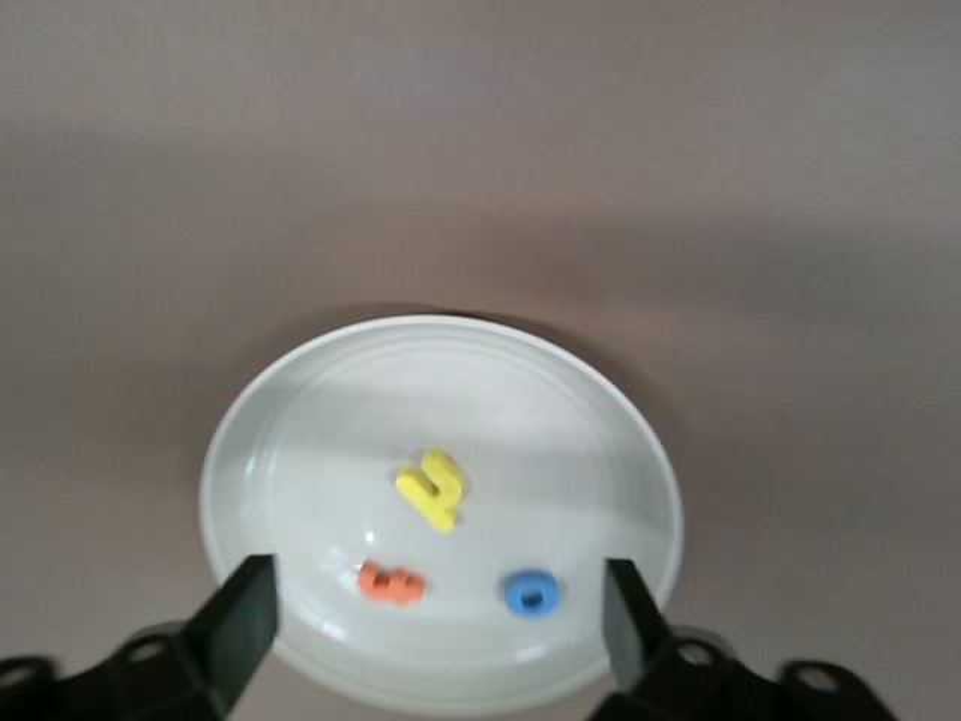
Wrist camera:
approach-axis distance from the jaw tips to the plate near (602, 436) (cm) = 7.5
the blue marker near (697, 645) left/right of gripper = blue marker not visible
